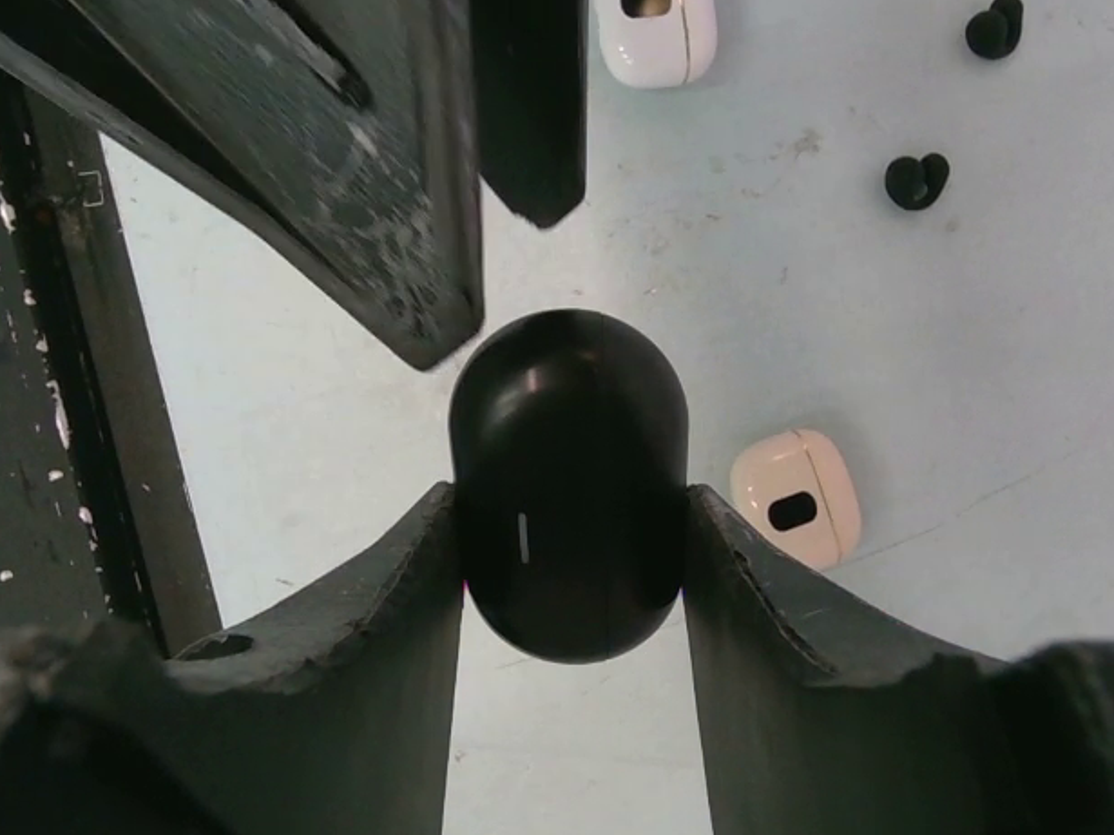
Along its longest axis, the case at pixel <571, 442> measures 64 mm.
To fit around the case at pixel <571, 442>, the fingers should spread 40 mm.
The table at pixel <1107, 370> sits 335 mm from the camera.
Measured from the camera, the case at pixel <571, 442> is 125 mm away.
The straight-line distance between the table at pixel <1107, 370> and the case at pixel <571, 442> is 312 mm.
